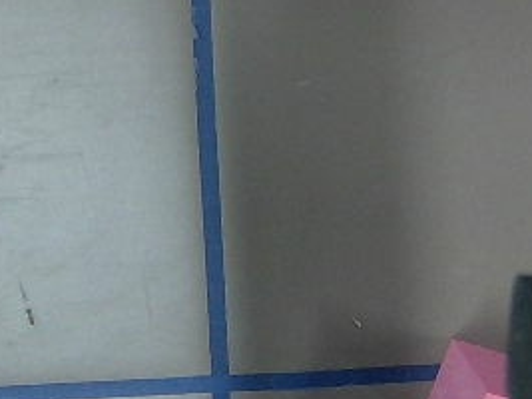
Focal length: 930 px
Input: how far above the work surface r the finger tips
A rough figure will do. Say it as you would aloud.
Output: three hundred twenty-eight millimetres
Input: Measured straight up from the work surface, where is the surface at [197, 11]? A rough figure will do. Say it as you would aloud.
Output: zero millimetres
